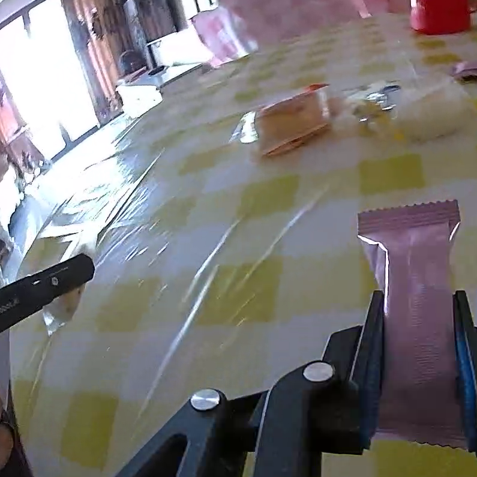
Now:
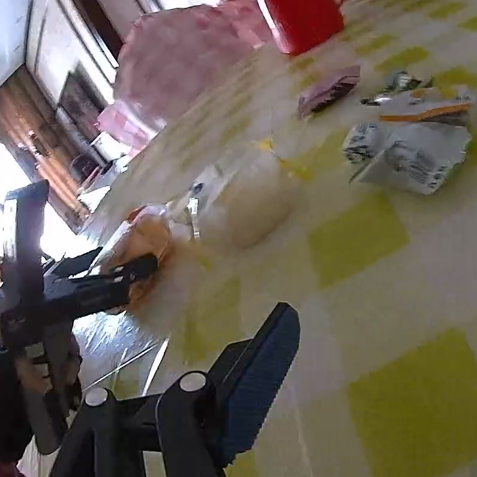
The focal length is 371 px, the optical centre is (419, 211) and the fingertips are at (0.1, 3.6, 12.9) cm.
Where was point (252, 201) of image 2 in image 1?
[450, 110]
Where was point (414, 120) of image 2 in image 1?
out of view
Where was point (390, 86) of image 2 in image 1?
out of view
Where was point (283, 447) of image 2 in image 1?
[476, 242]
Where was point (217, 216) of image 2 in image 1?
[419, 111]
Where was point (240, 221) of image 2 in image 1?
[437, 120]
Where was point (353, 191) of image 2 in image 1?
out of view
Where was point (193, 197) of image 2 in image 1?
[379, 94]
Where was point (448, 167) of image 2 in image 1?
out of view
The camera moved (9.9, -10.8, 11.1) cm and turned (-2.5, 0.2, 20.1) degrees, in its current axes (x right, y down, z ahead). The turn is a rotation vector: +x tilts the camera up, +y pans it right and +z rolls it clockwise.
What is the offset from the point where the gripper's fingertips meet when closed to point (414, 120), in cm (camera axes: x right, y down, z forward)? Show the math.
Same point in image 1: out of view, so can't triangulate
Estimated depth ≈ 22.0 cm
Right of the camera ≈ -0.3 cm
Down from the camera ≈ -5.6 cm
From the fingertips = (right, down, depth) - fingertips = (-0.3, -5.6, 22.0) - (0.1, 3.6, 12.9) = (-0.4, -9.2, 9.1) cm
Between the fingers? no
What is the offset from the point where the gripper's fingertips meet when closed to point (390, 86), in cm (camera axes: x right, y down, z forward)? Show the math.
Same point in image 1: out of view, so can't triangulate
Estimated depth ≈ 30.7 cm
Right of the camera ≈ -2.5 cm
Down from the camera ≈ -10.8 cm
From the fingertips = (right, down, depth) - fingertips = (-2.5, -10.8, 30.7) - (0.1, 3.6, 12.9) = (-2.6, -14.4, 17.8) cm
Between the fingers? no
